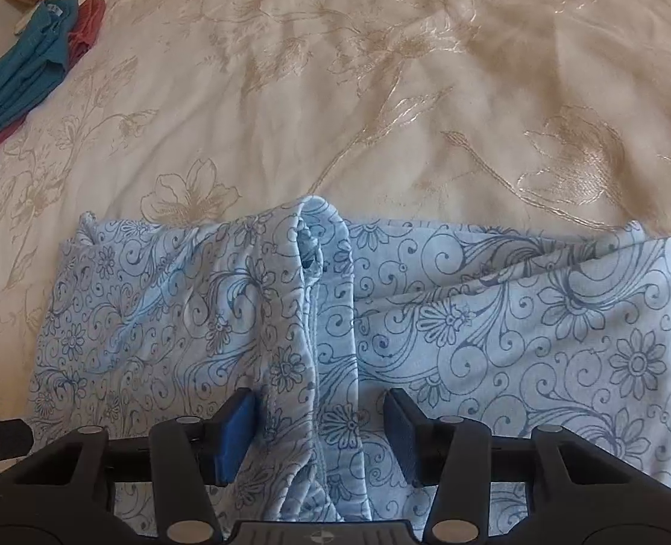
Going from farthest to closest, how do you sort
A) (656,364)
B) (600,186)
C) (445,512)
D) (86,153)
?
(86,153) → (600,186) → (656,364) → (445,512)

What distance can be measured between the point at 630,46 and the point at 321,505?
26.0 centimetres

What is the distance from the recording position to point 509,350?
143mm

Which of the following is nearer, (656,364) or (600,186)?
(656,364)

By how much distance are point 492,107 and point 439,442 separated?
16.3cm

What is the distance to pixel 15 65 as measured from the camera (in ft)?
1.414

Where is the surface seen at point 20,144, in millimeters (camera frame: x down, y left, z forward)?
(-157, 368, 419)

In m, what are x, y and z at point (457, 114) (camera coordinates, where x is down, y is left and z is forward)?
(-0.076, -0.059, 0.200)

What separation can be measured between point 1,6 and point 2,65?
1382 millimetres

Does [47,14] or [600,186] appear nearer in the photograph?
[600,186]

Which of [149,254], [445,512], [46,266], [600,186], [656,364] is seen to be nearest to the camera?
[445,512]

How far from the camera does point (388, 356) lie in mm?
151

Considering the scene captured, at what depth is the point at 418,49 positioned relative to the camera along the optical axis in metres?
0.236

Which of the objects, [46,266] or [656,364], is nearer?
[656,364]

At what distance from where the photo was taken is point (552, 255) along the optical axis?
5.70 inches

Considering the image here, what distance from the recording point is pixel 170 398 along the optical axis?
16.3cm

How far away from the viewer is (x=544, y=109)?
183 mm

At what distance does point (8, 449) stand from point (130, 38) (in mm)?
422

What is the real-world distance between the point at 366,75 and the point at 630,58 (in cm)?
14.8

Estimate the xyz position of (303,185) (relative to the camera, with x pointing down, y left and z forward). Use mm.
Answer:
(-42, 15, 212)

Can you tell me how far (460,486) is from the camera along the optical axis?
0.068 meters

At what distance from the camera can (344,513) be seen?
128 millimetres

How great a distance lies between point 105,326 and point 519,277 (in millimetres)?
179
